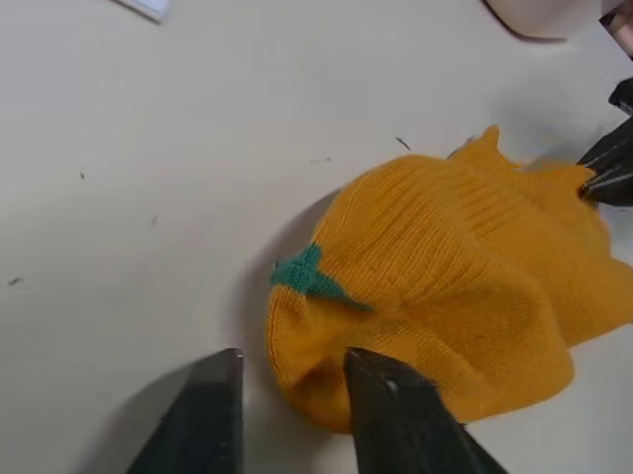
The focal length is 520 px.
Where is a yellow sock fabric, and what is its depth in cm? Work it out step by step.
Location: (465, 268)
Edges: (379, 167), (503, 411)
Span in pixels = √((503 − 379)² + (411 − 167)²) = 274 px
Actual span ≈ 6.5 cm
Depth = focal length × actual span ÷ span in pixels = 520 × 6.5 ÷ 274 = 12.3 cm
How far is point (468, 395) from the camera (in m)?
0.12
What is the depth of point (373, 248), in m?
0.11
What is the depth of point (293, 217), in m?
0.14
